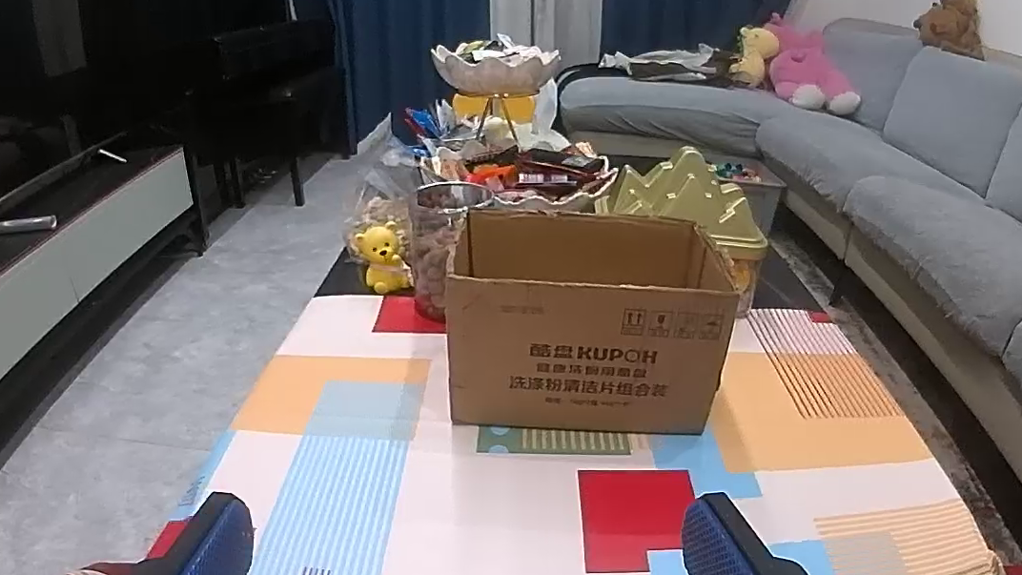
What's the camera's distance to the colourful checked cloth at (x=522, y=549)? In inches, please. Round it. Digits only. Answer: 16
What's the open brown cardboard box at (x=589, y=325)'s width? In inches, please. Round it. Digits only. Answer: 9
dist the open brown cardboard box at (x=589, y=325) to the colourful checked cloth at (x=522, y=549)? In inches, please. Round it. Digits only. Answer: 7
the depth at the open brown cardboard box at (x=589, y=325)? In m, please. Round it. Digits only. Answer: 0.45
